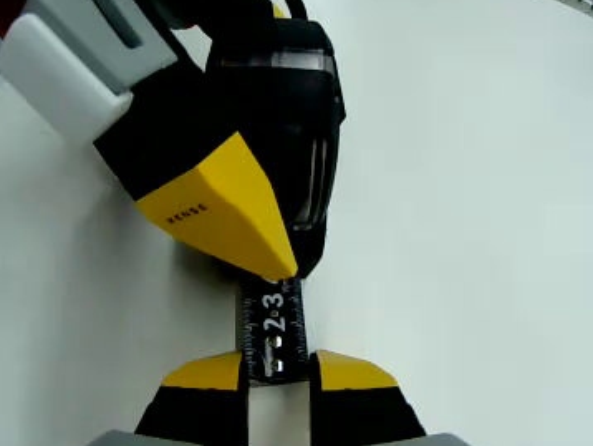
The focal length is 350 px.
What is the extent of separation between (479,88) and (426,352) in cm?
20.6

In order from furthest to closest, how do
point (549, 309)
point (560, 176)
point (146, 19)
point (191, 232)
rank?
point (560, 176) > point (549, 309) > point (191, 232) > point (146, 19)

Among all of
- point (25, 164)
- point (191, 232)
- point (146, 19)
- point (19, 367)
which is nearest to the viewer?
point (146, 19)

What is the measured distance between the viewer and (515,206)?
17.8cm

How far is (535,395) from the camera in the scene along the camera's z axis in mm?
124

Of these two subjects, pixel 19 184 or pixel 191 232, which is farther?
pixel 19 184

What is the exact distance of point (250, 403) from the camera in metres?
0.123

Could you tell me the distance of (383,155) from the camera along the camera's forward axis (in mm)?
190

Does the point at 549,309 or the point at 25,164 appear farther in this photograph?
the point at 25,164

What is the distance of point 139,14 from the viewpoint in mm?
66

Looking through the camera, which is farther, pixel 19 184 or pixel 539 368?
pixel 19 184

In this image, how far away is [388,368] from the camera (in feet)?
0.436

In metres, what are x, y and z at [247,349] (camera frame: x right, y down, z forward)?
(-0.017, 0.045, 0.118)

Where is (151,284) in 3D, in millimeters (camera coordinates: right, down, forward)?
(-63, 28, 144)

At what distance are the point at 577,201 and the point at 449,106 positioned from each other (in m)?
0.115

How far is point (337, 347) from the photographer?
0.137 m

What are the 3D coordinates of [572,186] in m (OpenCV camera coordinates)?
(0.195, -0.020, 0.191)

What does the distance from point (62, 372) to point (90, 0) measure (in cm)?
14.3

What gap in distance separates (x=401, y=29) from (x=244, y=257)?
0.275 metres

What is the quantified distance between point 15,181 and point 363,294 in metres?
0.209

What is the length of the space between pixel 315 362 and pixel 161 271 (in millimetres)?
81

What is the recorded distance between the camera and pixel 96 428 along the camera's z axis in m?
0.109

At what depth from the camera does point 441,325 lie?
0.143 metres
